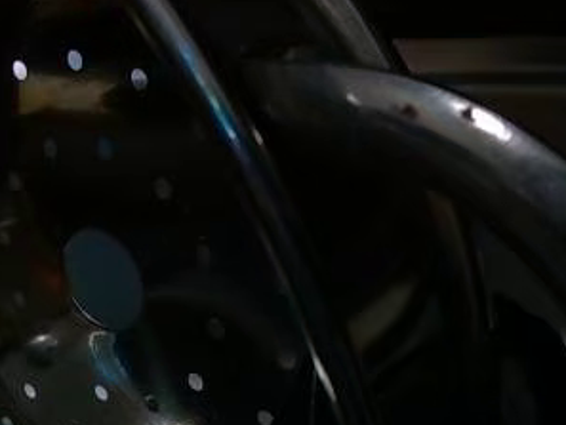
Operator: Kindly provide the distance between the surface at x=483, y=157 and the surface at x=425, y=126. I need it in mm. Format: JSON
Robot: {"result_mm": 5}
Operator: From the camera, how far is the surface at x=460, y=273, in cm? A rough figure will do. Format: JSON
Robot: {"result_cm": 8}
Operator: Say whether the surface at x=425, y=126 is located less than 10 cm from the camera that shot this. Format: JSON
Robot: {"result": true}
